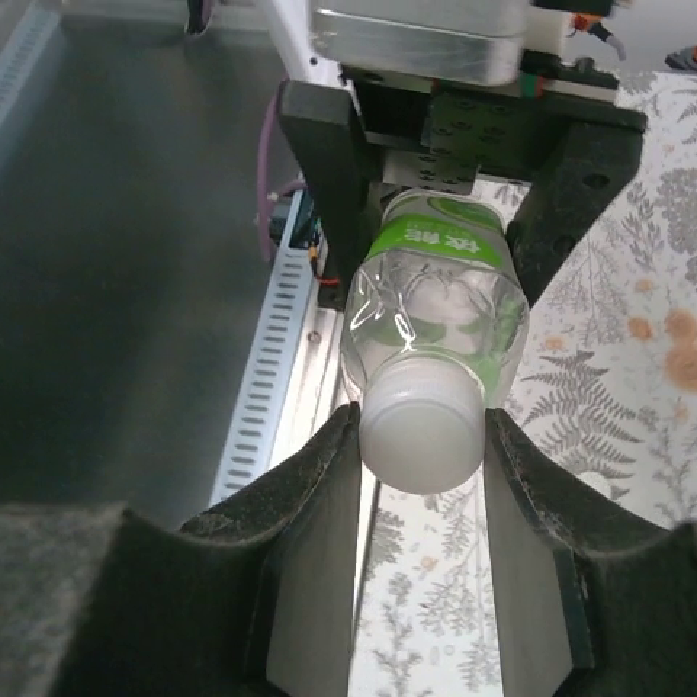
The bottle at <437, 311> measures six centimetres across.
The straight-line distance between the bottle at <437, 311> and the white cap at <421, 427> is four centimetres.
